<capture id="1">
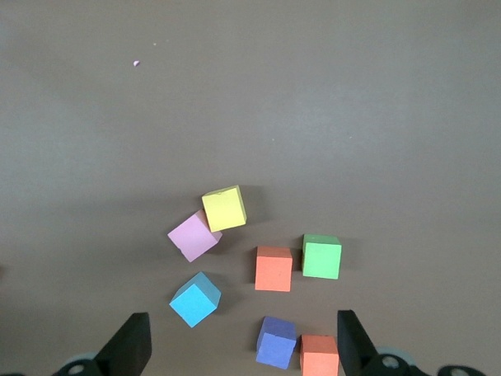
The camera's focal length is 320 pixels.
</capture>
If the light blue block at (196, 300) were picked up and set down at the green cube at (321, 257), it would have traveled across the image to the right.
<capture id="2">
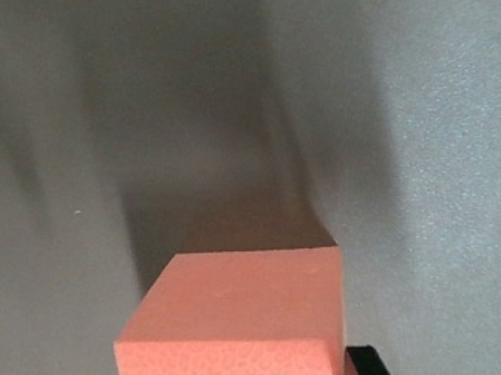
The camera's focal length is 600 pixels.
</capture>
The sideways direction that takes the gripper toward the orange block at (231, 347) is right.
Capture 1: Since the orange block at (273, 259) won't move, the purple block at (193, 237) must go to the right in the image to meet it.
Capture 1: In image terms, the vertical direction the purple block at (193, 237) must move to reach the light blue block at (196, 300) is down.
